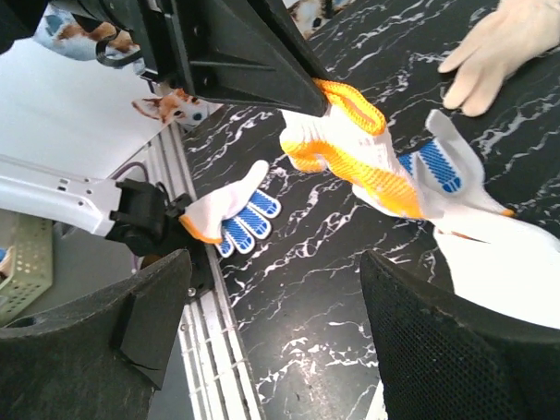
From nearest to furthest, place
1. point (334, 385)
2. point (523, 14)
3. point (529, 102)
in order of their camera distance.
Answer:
point (334, 385) < point (529, 102) < point (523, 14)

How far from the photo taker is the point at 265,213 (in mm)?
538

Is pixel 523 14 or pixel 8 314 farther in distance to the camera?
pixel 8 314

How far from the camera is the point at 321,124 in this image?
21.4 cm

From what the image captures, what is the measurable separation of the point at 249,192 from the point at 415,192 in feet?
1.220

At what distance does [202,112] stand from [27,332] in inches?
30.49

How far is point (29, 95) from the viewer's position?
2.071ft

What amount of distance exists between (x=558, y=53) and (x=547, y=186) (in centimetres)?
18.1

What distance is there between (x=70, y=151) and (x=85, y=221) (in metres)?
0.373

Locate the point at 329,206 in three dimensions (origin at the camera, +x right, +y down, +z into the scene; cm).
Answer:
(6.7, -0.5, 49.3)

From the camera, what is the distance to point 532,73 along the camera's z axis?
43.0 centimetres

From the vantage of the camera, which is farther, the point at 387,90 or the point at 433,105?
the point at 387,90

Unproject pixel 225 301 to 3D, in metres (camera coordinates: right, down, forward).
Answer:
(-0.076, 0.129, 0.512)

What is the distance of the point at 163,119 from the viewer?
2.530 ft

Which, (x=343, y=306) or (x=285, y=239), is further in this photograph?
(x=285, y=239)

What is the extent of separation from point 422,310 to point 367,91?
1.685 feet

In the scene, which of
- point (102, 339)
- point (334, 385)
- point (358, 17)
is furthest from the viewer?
point (358, 17)

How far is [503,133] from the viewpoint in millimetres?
417

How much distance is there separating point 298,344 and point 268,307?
0.215ft

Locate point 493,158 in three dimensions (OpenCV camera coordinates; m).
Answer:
(0.244, -0.059, 0.410)

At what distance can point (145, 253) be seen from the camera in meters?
0.516

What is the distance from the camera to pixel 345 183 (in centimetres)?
49.6

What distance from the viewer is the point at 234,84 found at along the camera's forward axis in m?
0.215
